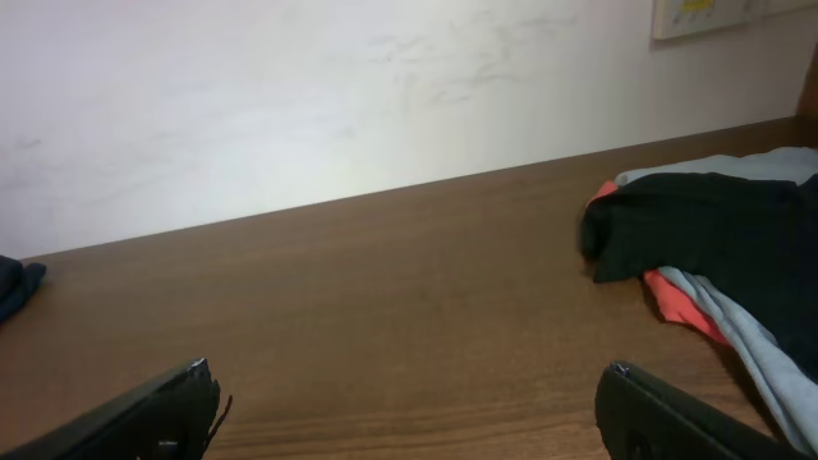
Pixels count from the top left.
Operator: Would someone who claims the red garment at (680, 311) lies left of the image centre be mistaken?
Robot: Yes
Operator: Which way should I slide the picture under the crop box to centre the light grey-blue garment at (787, 390), left or right?
Robot: Left
